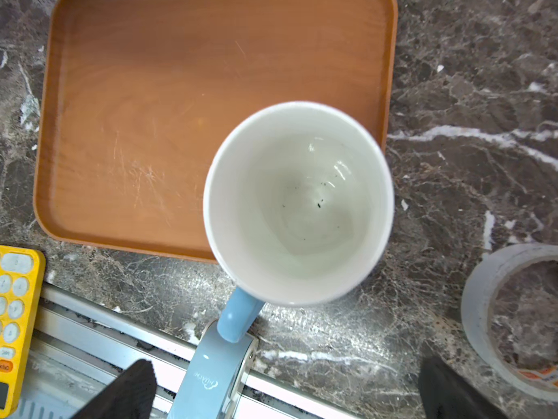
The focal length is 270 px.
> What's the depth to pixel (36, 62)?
28.3 cm or so.
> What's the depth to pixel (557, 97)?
19.2 cm or so.
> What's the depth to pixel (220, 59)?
24.0 cm or so.
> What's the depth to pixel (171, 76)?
24.9 cm or so.
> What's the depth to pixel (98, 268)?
26.0 cm or so.
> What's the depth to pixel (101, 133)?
26.0 cm or so.
